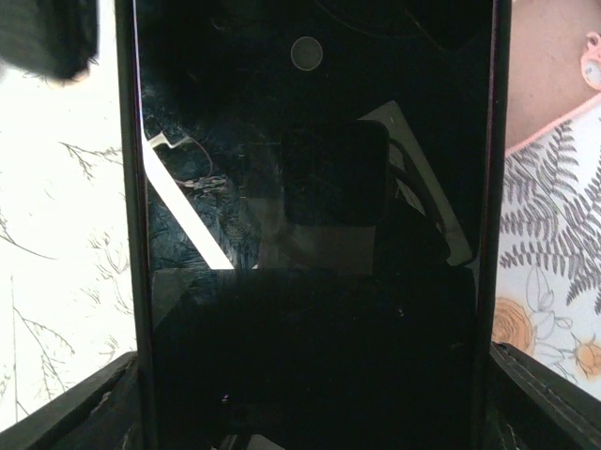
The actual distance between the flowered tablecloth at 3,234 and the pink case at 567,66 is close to 31 cm.
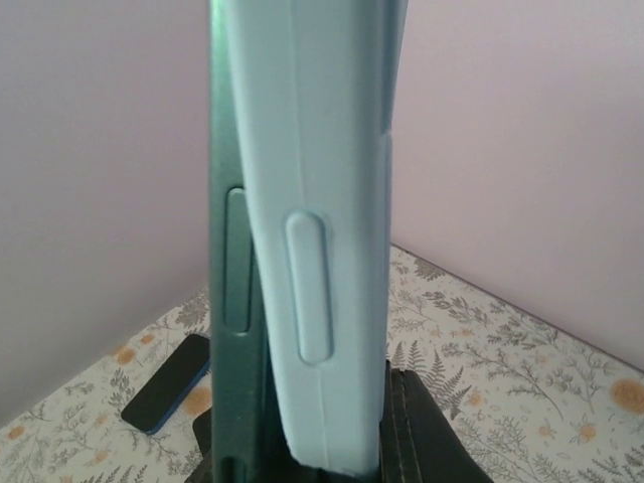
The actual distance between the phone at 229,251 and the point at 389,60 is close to 3 cm.
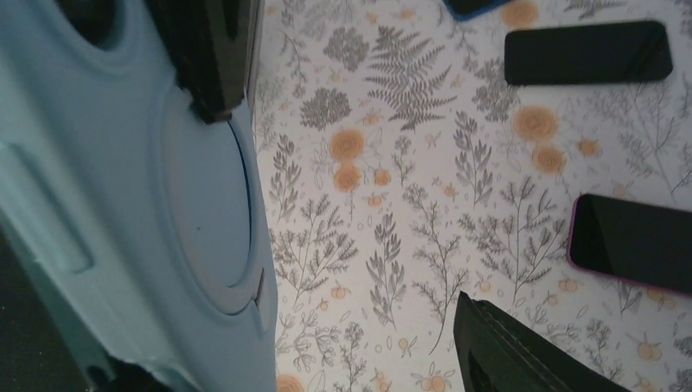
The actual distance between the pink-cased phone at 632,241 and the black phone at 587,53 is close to 20 cm.
